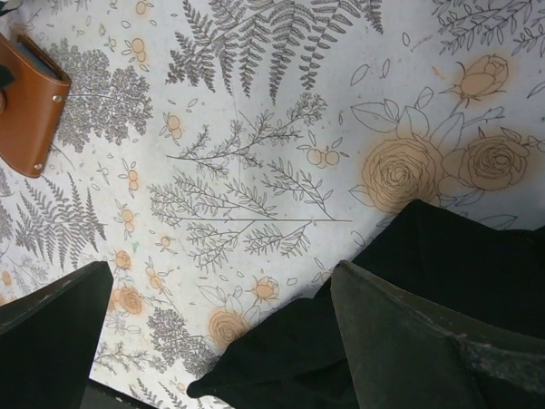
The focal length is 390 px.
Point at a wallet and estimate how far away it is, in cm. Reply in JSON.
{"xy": [24, 108], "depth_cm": 32.9}
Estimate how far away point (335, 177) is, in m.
0.226
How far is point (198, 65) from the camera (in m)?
0.254
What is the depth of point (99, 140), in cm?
32.2
